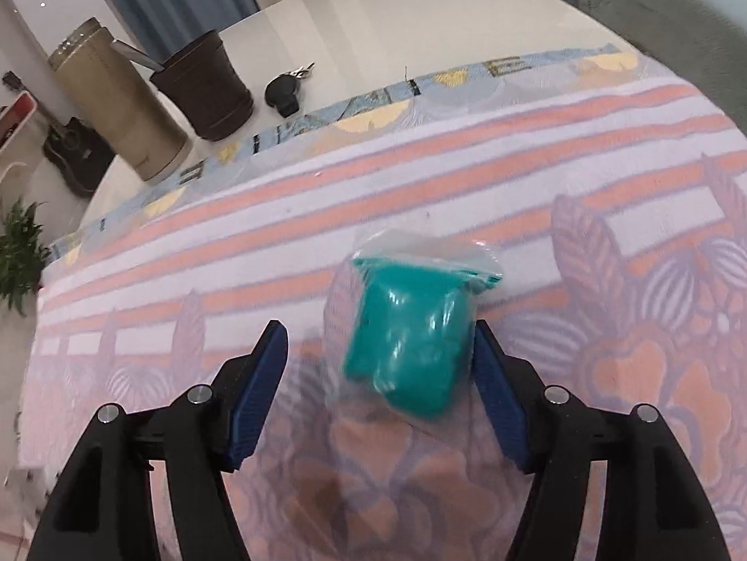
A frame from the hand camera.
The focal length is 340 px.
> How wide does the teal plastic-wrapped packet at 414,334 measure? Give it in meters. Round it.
about 0.04 metres
